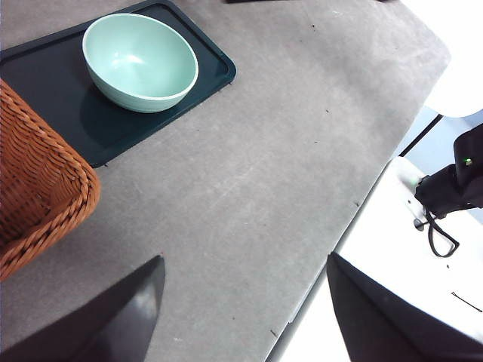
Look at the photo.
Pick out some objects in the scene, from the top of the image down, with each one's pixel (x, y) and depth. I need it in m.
1. mint green bowl: [139, 62]; 0.433 m
2. black tray: [50, 73]; 0.383 m
3. brown wicker basket: [47, 189]; 0.311 m

